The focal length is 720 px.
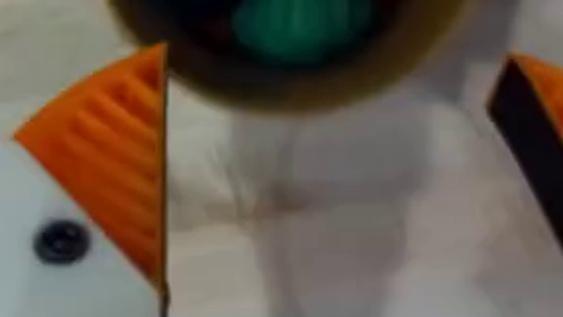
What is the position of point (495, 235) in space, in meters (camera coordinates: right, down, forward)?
(0.104, 0.037, 0.390)

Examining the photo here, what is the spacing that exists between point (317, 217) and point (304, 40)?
127 mm

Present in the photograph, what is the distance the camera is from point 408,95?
36.9 centimetres

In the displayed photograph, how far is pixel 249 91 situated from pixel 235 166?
3.93 inches

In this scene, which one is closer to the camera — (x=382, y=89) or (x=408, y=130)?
(x=382, y=89)

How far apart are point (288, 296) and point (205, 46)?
6.08 inches

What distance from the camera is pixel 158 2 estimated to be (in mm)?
290

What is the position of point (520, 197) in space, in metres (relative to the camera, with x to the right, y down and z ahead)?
(0.116, 0.018, 0.386)

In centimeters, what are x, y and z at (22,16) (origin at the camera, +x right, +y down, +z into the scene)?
(-13.1, -7.2, 34.6)

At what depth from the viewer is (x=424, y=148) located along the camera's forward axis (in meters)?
0.376

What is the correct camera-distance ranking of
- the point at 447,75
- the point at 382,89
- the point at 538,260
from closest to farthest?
the point at 382,89
the point at 447,75
the point at 538,260

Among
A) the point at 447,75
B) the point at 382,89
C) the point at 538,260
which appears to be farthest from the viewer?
the point at 538,260

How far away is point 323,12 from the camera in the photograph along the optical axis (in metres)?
0.278

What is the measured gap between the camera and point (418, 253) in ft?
1.281

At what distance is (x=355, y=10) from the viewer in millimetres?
291

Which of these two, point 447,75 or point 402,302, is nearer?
point 447,75

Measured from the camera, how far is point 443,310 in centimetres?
39.9

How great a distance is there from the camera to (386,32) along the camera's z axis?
30.0 centimetres

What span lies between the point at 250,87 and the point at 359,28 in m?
0.052

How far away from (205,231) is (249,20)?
0.138 metres

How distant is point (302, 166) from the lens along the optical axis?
37.5 centimetres

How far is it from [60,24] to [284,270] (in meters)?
0.173
